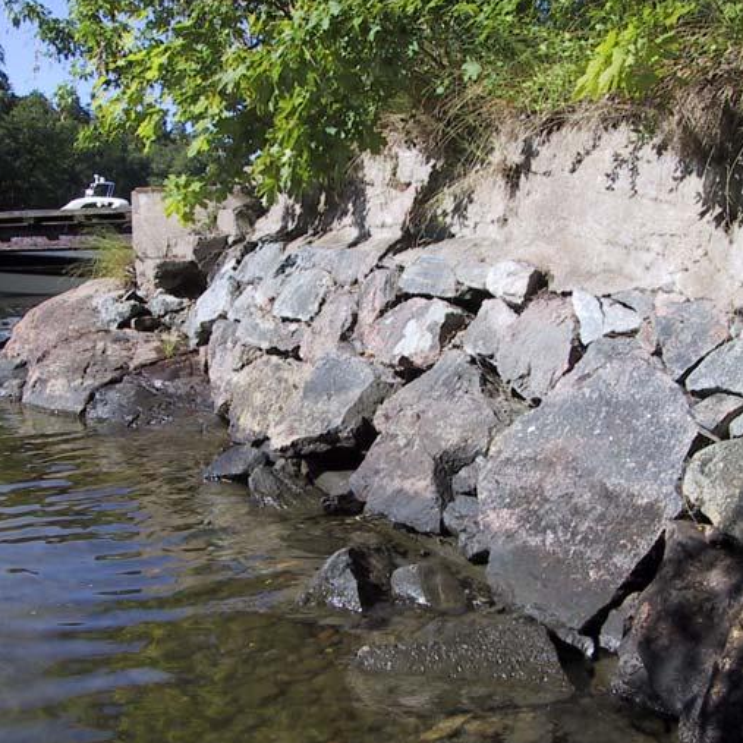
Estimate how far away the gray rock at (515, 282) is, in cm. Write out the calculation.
Opposite edges: (485, 281), (545, 281)
Real span ≈ 37.3 cm
Span in the image = 545 − 485 = 60 px
Focal length ≈ 950 px
Distance = focal length × real span / span in the image = 950 × 37.3 / 60 = 590.6 cm
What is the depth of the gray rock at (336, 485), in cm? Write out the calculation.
Opposite edges: (314, 484), (350, 482)
Real span ≈ 24.6 cm
Span in the image = √((350 − 314)² + (484 − 482)²) = 36 px
Distance = focal length × real span / span in the image = 950 × 24.6 / 36 = 649.2 cm
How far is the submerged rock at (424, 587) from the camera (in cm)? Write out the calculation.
Opposite edges: (390, 577), (468, 599)
Real span ≈ 39.8 cm
Span in the image = √((468 − 390)² + (599 − 577)²) = 81 px
Distance = focal length × real span / span in the image = 950 × 39.8 / 81 = 466.8 cm
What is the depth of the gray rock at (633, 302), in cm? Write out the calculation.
Opposite edges: (612, 293), (650, 316)
Real span ≈ 23.6 cm
Span in the image = √((650 − 612)² + (316 − 293)²) = 44 px
Distance = focal length × real span / span in the image = 950 × 23.6 / 44 = 509.5 cm
